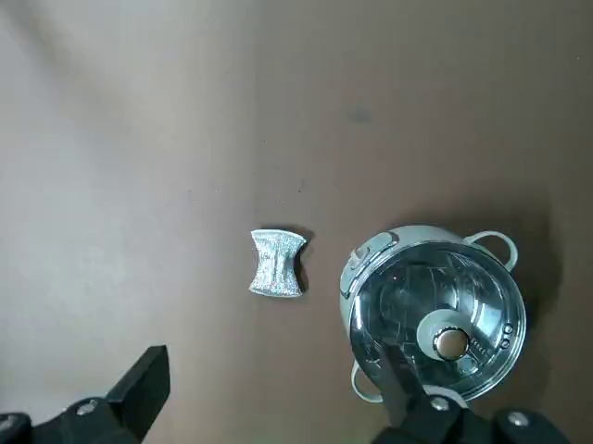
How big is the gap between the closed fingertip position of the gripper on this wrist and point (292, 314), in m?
0.493

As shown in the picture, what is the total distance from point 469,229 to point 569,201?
0.543 ft

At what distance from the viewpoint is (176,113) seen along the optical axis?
60.2cm

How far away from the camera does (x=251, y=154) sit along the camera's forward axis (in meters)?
0.604

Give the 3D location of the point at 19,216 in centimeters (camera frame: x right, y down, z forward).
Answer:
(-50.2, -1.2, 64.3)

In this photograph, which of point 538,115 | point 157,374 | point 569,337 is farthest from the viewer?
point 569,337

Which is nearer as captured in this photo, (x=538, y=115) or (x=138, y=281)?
(x=538, y=115)

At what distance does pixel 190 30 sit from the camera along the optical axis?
58.3cm

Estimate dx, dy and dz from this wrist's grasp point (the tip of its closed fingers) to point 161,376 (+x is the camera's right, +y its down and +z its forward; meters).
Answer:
(-0.042, 0.002, -0.023)

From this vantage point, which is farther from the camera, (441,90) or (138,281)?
(138,281)

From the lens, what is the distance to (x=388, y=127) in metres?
0.585

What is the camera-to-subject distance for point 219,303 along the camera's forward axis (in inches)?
25.31

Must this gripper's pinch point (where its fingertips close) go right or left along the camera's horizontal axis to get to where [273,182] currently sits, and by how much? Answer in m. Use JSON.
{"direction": "left", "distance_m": 0.032}

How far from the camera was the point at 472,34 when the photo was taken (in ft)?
1.832

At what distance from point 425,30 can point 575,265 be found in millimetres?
460

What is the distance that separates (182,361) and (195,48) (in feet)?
1.809

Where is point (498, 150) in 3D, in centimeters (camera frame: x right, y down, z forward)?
(32.6, -11.9, 57.9)

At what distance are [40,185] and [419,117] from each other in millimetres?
666

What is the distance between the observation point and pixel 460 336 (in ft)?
1.420

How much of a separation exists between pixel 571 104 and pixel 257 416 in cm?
75.8

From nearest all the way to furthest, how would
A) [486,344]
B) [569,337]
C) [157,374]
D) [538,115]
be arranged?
[157,374]
[486,344]
[538,115]
[569,337]

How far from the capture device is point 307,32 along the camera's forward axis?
573 mm

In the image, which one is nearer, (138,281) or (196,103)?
(196,103)

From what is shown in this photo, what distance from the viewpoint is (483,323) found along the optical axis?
0.514 metres

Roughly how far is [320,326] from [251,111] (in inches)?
15.38

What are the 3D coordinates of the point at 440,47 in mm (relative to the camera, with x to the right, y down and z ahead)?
(226, -279, 564)

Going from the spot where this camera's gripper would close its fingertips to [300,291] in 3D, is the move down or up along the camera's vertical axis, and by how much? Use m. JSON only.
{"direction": "down", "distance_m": 0.064}
